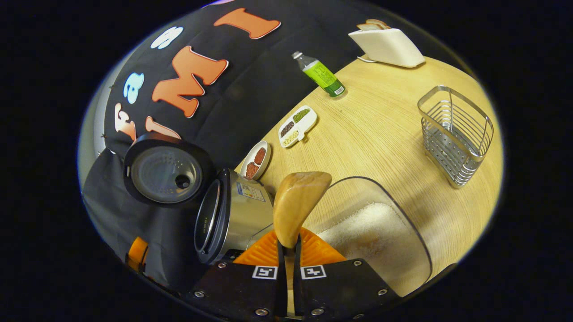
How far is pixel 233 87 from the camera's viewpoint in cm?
51.6

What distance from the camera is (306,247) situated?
9.4 cm

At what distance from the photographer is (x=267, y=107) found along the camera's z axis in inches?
24.50

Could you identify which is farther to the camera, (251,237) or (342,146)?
(342,146)

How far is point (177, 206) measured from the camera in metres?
0.330

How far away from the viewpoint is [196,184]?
1.067 ft

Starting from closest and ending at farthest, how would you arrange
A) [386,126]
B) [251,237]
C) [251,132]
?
[251,237] → [386,126] → [251,132]

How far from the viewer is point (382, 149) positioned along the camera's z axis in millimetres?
217

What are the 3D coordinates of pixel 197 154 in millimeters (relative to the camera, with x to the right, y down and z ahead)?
(-207, -26, 283)

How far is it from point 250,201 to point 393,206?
24.1 centimetres

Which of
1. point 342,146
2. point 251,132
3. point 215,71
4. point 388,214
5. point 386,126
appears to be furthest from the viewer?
point 251,132

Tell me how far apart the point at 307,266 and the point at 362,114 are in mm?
347

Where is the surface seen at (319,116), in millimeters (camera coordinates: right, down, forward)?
(102, -174, 424)

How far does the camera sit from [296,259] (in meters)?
0.078

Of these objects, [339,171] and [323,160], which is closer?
[339,171]

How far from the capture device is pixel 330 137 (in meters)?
0.342

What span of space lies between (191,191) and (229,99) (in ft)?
1.572

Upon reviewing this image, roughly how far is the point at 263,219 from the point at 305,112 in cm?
41.4

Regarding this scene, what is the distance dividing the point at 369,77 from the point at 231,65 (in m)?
0.532

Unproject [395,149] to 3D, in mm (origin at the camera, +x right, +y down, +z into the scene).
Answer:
(186, -29, 195)

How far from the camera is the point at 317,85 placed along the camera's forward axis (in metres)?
0.556

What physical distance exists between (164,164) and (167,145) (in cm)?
6.4

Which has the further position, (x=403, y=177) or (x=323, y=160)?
(x=323, y=160)
